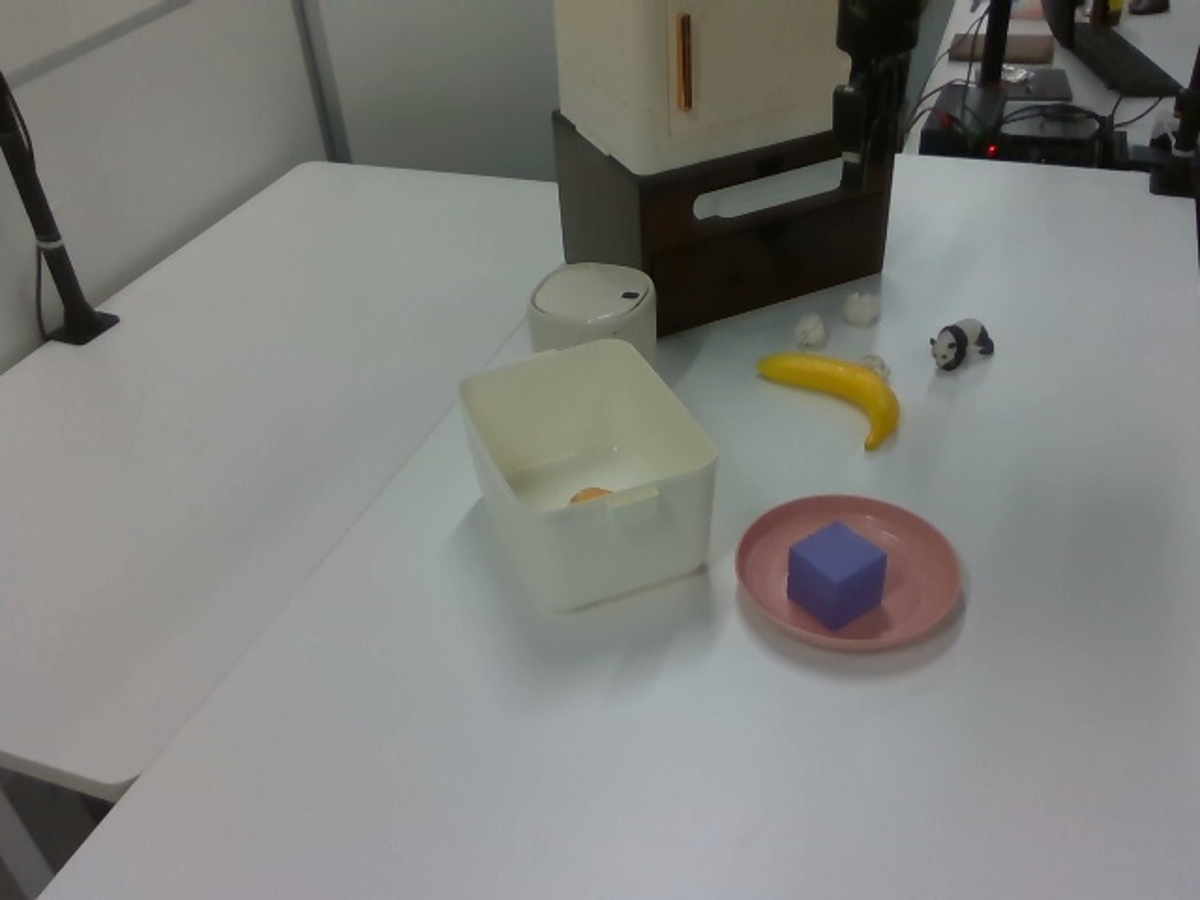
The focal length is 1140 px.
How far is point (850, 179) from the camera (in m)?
1.106
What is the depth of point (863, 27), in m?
1.029
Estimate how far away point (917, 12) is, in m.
1.031
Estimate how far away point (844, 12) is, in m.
1.039
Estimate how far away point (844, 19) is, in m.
1.041
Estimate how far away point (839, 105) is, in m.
1.049
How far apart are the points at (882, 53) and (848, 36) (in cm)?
3.5
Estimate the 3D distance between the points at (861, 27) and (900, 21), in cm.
3.4
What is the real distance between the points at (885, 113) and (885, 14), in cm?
13.4
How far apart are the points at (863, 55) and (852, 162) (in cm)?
9.9
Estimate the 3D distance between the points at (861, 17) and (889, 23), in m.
0.025
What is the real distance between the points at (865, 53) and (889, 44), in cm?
2.2
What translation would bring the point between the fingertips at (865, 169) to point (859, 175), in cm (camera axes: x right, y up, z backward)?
-1.4, -1.4, 3.5
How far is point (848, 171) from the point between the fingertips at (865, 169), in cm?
4.5
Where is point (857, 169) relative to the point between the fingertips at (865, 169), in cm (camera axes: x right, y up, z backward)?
-1.7, -1.0, 4.2
